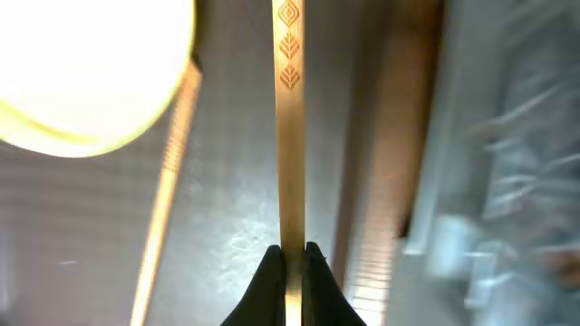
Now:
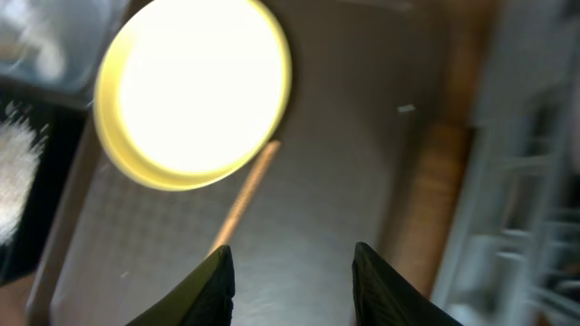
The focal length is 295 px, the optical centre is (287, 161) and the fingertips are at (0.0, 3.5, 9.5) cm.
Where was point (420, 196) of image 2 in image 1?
[388, 99]
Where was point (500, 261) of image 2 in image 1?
[486, 156]
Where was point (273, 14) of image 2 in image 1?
out of view
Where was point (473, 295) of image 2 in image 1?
[463, 200]
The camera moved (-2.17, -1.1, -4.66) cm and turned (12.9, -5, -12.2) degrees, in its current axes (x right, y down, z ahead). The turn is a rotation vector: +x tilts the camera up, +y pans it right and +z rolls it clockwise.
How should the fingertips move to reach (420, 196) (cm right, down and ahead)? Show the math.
In image 1: (388, 99)
Lens distortion: small
With the camera's turn undone = (388, 99) rotated by (-12.9, 5, 12.2) degrees = (420, 191)
Shift in y = 191 - 196 = -5 px, too small to triangulate
Estimated depth ≈ 22.4 cm
Right of the camera = (x - centre x) · depth / focal length = (420 - 287) · 22.4 / 295 = 10.1 cm
Down from the camera = (y - centre y) · depth / focal length = (196 - 161) · 22.4 / 295 = 2.7 cm
Offset = (right, down, depth) - fingertips = (10.1, 2.7, 22.4) - (0.0, 3.5, 9.5) = (10.1, -0.8, 12.9) cm
Between the fingers? no
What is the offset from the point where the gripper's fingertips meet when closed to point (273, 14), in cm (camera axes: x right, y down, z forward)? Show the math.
In image 1: out of view, so can't triangulate
Estimated depth ≈ 27.0 cm
Right of the camera = (x - centre x) · depth / focal length = (273 - 287) · 27.0 / 295 = -1.3 cm
Down from the camera = (y - centre y) · depth / focal length = (14 - 161) · 27.0 / 295 = -13.5 cm
Offset = (right, down, depth) - fingertips = (-1.3, -13.5, 27.0) - (0.0, 3.5, 9.5) = (-1.3, -17.0, 17.5) cm
Between the fingers? no
